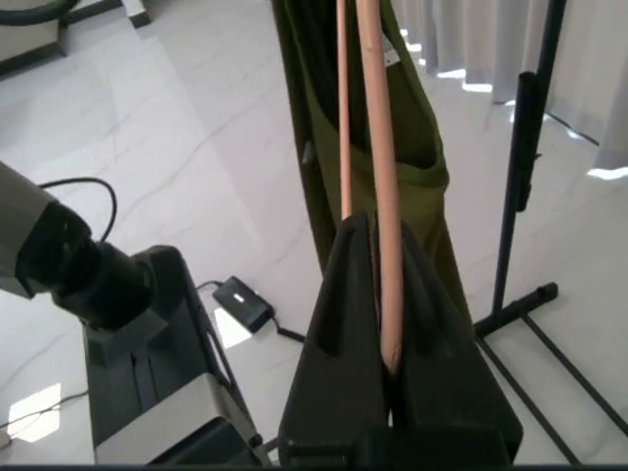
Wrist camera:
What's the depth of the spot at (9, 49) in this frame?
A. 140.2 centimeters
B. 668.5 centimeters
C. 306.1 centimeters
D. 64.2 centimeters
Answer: C.
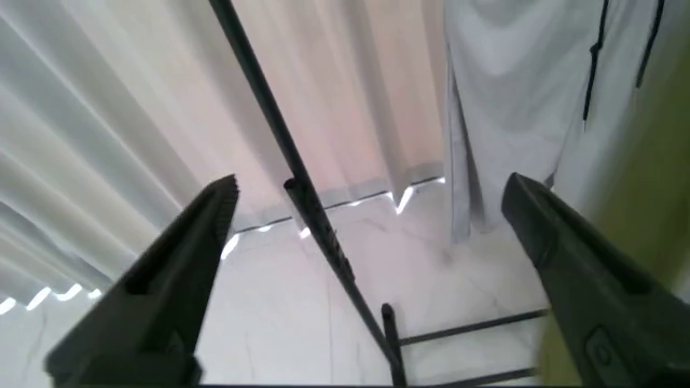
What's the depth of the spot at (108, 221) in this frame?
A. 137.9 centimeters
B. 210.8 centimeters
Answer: A.
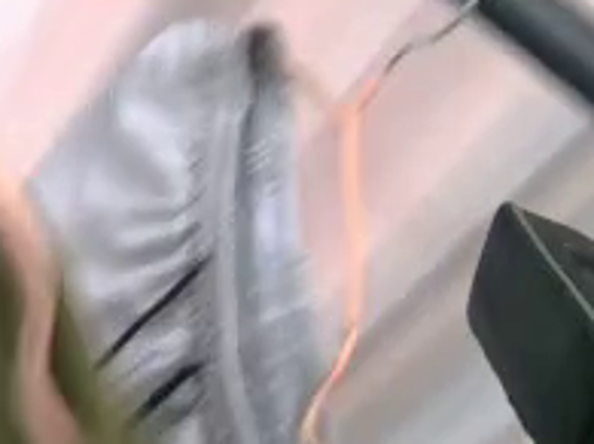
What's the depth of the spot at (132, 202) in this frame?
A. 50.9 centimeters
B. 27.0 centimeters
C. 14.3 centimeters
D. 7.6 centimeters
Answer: A.
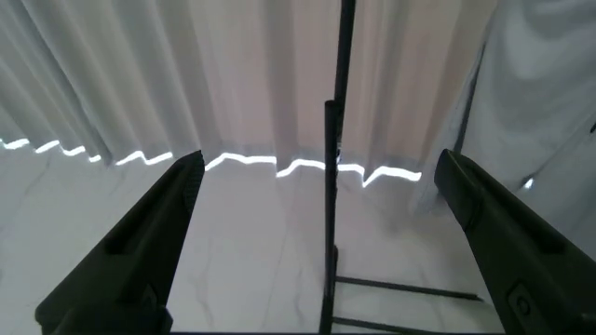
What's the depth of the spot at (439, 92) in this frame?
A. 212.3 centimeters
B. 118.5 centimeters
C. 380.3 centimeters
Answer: B.
